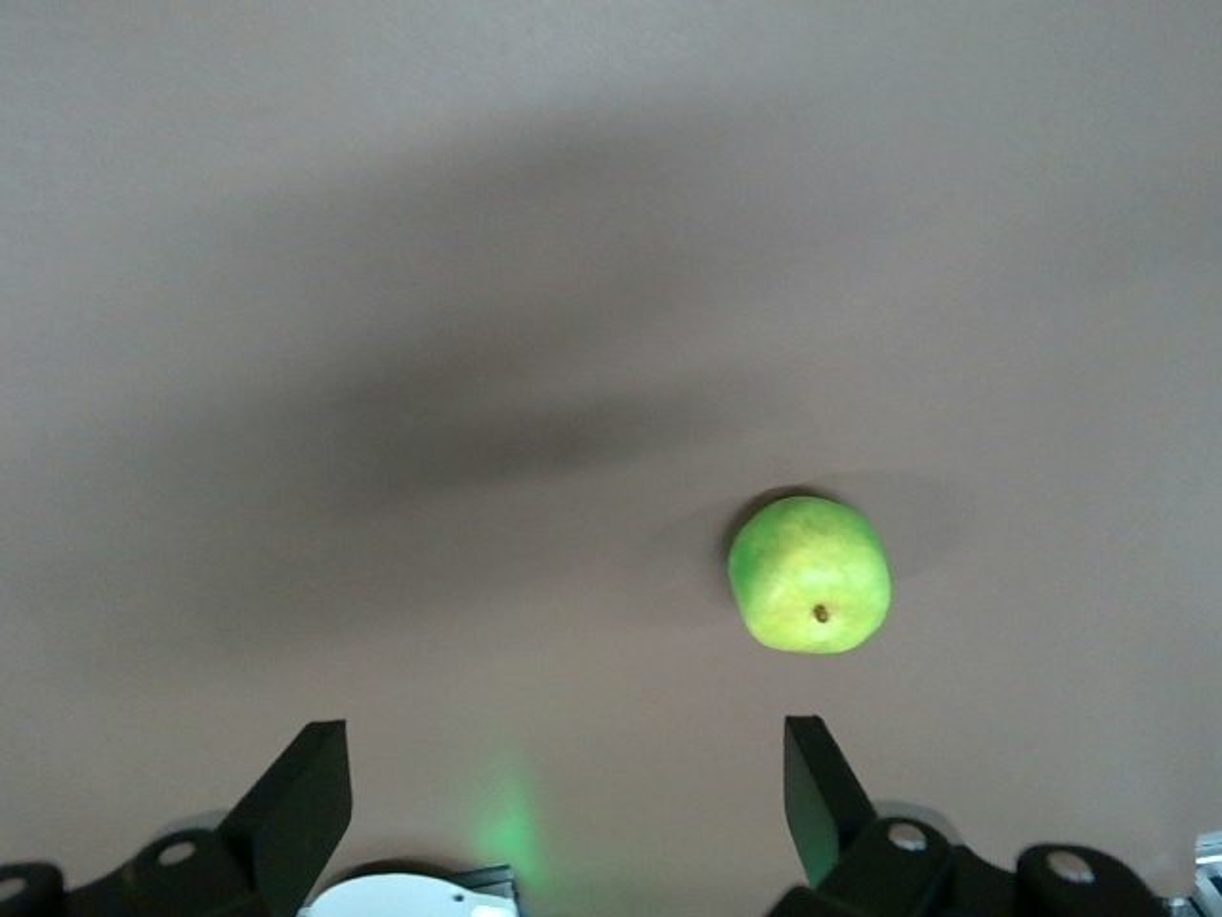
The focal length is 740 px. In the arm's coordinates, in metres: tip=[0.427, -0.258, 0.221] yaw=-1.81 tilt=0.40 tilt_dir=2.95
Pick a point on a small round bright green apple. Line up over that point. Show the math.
Small round bright green apple: pixel (808, 562)
Going straight down, the gripper lands at: (576, 357)
Error right in the picture ≈ 0.108 m
Error up in the picture ≈ -0.084 m
Picture right, in the arm's axes = (cos(yaw), sin(yaw)) = (cos(-1.81), sin(-1.81)) = (-0.237, -0.972)
Picture up, in the arm's axes = (-sin(yaw), cos(yaw)) = (0.972, -0.237)
Move = error right × picture right + error up × picture up = 0.108 × (-0.237, -0.972) + (-0.084) × (0.972, -0.237) = (-0.107, -0.085) m
Target = tip + move = (0.427, -0.258) + (-0.107, -0.085) = (0.320, -0.343) m
Distance to move = √((-0.107)² + (-0.085)²) = 0.137 m
Lined up already (within 0.02 m)? 0.137 ≥ 0.02, so no
